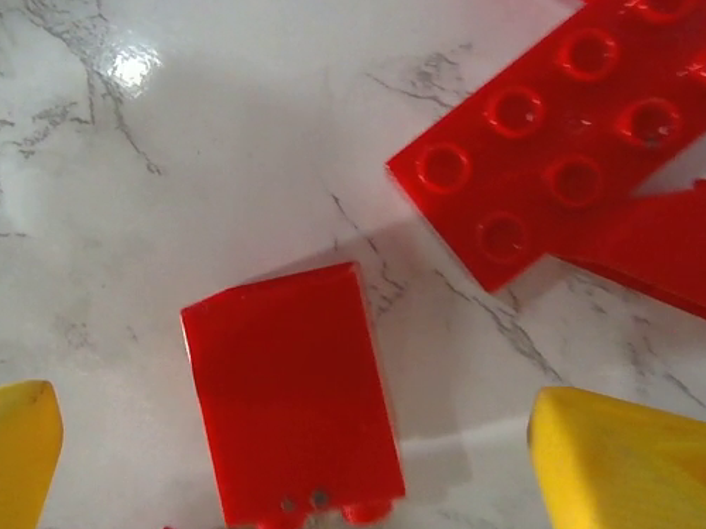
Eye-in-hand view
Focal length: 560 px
lateral and vertical gripper move to the long red lego at (554, 144) ... 4.6 cm to the right, 3.9 cm up.
jaw tips to the long red lego at (554, 144) forward along the gripper's pointing direction ... 2.4 cm.
